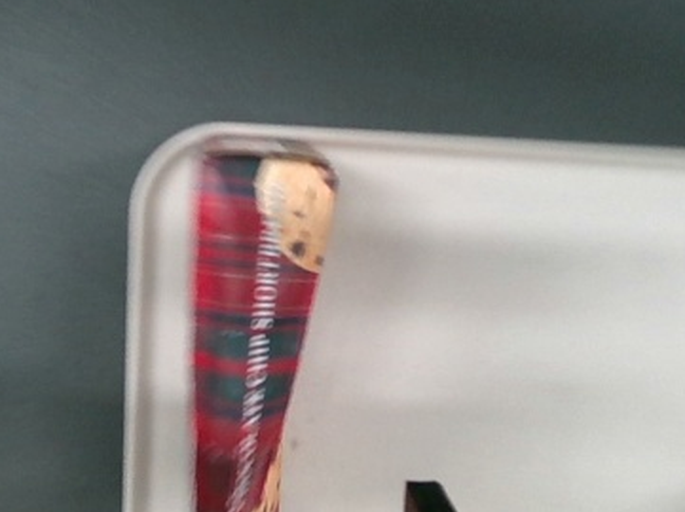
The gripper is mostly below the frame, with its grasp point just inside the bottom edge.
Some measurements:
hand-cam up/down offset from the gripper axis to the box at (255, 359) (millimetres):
up by 13
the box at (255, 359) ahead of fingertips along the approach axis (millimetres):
54
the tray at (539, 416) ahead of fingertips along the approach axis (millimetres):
131
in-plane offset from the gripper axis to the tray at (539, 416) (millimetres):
right by 135 and down by 37
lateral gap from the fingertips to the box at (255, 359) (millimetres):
right by 17
